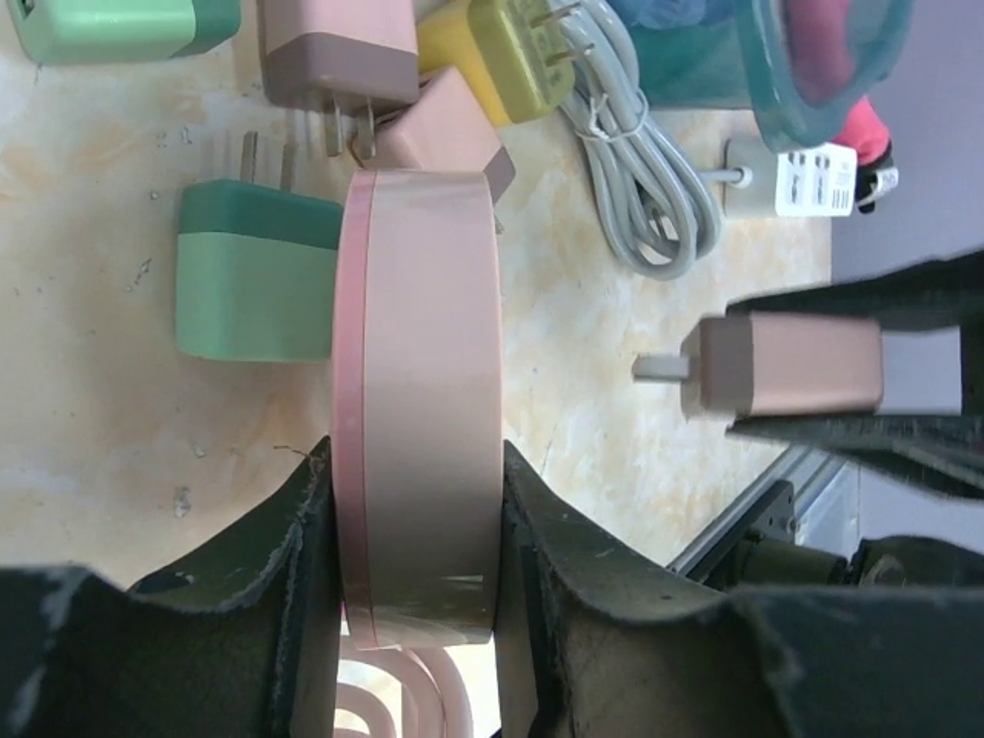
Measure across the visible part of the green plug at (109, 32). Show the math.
Real span ≈ 4.8 cm
Opposite edges: (17, 32), (236, 32)
Span in the image = 236 − 17 = 219 px
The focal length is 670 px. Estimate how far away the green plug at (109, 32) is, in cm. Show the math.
Depth = focal length × real span / span in the image = 670 × 4.8 / 219 = 14.7 cm
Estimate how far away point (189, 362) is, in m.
0.188
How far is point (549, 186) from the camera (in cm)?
29.4
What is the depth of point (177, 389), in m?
0.186
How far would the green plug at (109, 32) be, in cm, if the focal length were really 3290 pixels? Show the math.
Depth = focal length × real span / span in the image = 3290 × 4.8 / 219 = 72.1 cm
